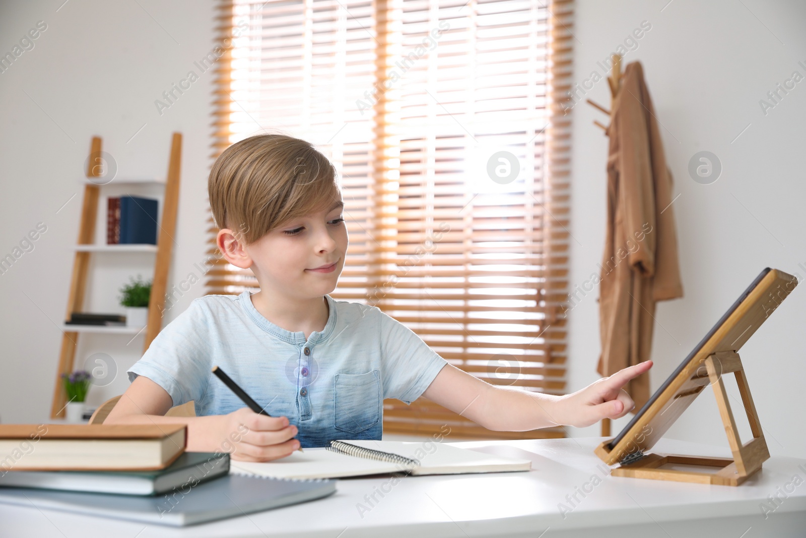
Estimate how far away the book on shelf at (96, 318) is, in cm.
295.7
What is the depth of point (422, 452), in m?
0.750
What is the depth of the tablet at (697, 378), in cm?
75.3
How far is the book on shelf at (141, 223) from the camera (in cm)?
300.4
